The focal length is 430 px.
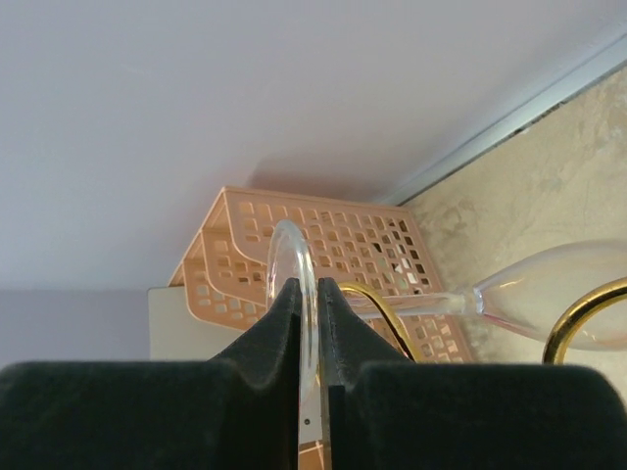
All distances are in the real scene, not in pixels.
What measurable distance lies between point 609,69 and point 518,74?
7.9 cm

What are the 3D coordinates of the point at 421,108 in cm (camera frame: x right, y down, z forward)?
(11.1, -13.0, 43.6)

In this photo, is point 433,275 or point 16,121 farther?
point 433,275

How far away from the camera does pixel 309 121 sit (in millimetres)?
420

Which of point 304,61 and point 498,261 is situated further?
point 498,261

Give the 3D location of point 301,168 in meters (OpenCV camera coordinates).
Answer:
(-0.014, -0.078, 0.507)

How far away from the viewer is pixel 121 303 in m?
0.861

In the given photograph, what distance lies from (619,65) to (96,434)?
49.4 cm

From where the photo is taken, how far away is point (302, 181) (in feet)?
1.764

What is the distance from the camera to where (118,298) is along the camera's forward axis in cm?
86.3

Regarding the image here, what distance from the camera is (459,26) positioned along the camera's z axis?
33.6cm

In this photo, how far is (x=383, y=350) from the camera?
8.5 centimetres

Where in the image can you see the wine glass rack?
(618,290)

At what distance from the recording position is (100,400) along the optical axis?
3.2cm

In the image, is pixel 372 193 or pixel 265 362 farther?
pixel 372 193

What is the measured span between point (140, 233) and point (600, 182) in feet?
1.829

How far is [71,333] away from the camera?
2.608ft

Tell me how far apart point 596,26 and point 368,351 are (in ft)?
1.413
